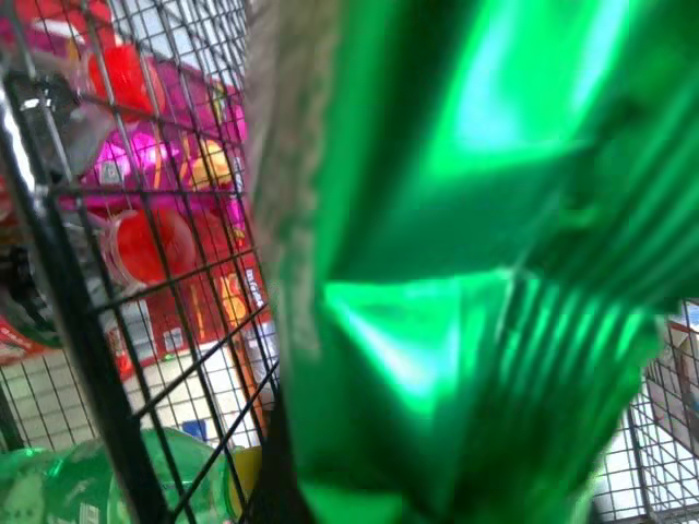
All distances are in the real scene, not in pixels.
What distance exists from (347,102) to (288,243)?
21mm

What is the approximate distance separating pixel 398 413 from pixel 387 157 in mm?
35

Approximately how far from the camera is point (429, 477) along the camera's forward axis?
2.38 inches

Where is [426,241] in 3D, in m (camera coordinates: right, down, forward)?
(0.012, -0.003, 0.063)

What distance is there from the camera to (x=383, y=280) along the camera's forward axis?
2.47 inches

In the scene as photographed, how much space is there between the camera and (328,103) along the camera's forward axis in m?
0.062

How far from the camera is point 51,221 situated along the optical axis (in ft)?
0.319

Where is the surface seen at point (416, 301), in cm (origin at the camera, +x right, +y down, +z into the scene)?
(1.1, 0.6, 6.4)

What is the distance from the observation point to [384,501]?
63mm

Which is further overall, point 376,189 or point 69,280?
point 69,280

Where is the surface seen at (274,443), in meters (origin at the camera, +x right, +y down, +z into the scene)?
(-0.011, 0.029, 0.069)

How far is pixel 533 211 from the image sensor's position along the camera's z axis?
0.197 feet

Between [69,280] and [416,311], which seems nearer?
[416,311]

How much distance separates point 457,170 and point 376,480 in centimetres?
4.6

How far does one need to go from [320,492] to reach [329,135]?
0.053m

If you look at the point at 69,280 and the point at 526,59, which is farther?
the point at 69,280

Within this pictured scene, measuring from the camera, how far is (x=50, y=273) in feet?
0.307

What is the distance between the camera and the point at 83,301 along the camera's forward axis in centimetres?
9.8

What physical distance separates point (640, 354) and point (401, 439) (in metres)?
0.037

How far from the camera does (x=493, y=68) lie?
0.186 feet

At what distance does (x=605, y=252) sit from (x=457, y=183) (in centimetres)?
2.3
